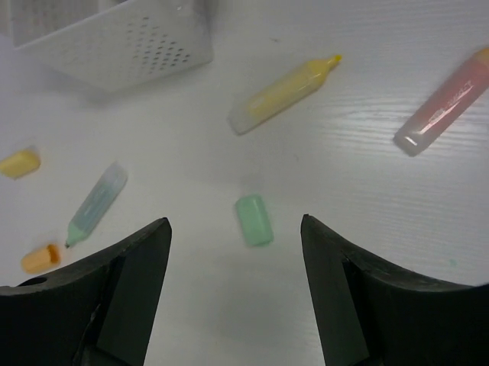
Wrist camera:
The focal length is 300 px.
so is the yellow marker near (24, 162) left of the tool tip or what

Yes.

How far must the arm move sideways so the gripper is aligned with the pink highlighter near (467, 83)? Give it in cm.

Right by 16.5 centimeters.

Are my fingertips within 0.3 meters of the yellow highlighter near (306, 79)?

Yes.

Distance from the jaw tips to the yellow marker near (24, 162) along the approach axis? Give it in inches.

5.8 inches.

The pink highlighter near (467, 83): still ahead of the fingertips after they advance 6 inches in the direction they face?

No.

